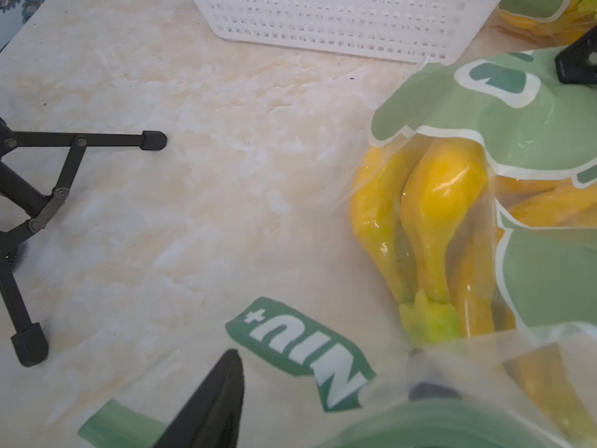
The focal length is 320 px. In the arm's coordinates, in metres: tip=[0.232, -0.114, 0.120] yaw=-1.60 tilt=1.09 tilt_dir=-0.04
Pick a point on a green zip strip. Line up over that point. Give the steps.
Green zip strip: at (442, 424)
Spot straight below the gripper: (324, 400)
Offset right in the image ≈ 0.024 m
Offset up in the image ≈ -0.013 m
Image right, in the arm's axes = (cos(yaw), sin(yaw)) = (cos(-1.60), sin(-1.60)) = (-0.029, -1.000)
Image up, in the arm's axes = (-sin(yaw), cos(yaw)) = (1.000, -0.029)
Move = offset right * image right + offset up * image up = 0.024 * (-0.029, -1.000) + (-0.013) * (1.000, -0.029) = (-0.014, -0.024) m
Goal = tip + move = (0.232, -0.114) + (-0.014, -0.024) = (0.218, -0.138) m
Distance to move = sqrt((-0.014)^2 + (-0.024)^2) = 0.028 m
Lined up to begin with (within 0.02 m)? 0.028 >= 0.02, so no
